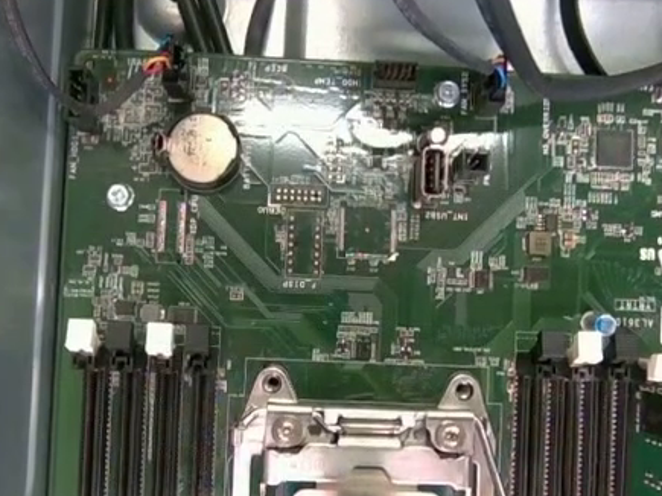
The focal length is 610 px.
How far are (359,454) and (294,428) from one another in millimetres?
20

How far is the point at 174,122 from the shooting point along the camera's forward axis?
17.4 cm

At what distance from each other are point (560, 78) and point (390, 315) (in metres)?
0.090

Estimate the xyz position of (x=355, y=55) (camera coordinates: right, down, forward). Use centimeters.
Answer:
(0.8, -6.2, 20.0)

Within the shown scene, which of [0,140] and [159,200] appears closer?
[0,140]

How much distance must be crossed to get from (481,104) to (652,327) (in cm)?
8.5

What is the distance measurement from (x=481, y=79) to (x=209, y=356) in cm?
11.1

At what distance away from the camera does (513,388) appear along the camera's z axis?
0.176 meters

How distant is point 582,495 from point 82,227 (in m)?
0.165

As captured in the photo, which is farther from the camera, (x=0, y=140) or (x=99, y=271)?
(x=99, y=271)

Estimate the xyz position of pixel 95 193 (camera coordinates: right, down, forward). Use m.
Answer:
(-0.069, -0.016, 0.177)

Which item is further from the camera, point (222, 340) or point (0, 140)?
point (222, 340)

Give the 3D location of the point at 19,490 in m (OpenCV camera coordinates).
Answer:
(-0.083, 0.064, 0.153)

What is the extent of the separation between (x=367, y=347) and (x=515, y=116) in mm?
83

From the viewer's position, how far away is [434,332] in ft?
0.582

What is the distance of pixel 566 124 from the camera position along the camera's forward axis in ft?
0.614

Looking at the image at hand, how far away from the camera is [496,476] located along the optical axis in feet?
0.561

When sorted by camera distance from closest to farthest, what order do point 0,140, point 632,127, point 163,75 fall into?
1. point 0,140
2. point 163,75
3. point 632,127

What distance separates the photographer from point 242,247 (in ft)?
0.582

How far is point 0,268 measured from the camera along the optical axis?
0.478 feet

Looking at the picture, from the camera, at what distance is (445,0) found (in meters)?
0.205

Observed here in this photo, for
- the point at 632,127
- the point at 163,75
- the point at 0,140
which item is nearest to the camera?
the point at 0,140

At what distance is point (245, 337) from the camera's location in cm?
17.4
